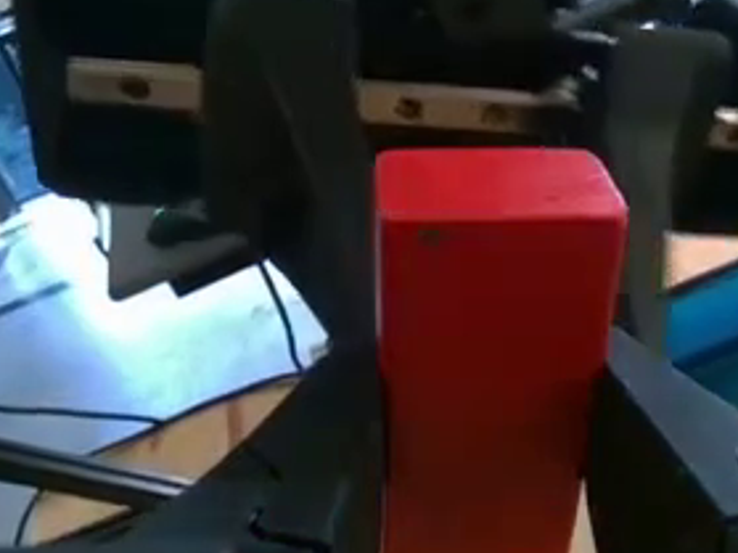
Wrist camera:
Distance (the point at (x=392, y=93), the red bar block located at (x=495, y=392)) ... 0.114 m
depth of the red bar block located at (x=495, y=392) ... 0.090 m
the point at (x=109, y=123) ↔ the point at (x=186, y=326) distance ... 2.351 m
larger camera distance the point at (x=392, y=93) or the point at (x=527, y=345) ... The point at (x=392, y=93)
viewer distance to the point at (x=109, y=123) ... 0.195 m
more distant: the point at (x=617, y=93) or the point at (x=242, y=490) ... The point at (x=617, y=93)
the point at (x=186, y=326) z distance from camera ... 2.494 m
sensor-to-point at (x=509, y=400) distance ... 0.091 m
